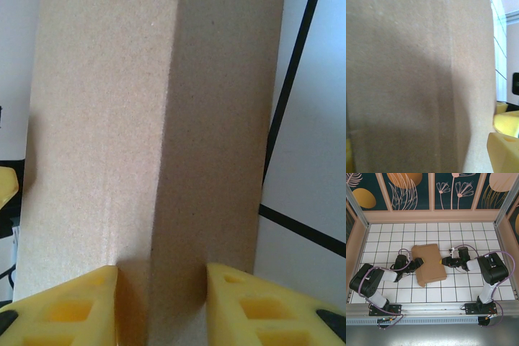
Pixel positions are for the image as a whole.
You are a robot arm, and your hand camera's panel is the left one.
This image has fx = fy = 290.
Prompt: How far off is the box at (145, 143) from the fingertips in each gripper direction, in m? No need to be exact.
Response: Left by 0.01 m, up by 0.04 m, forward by 0.01 m

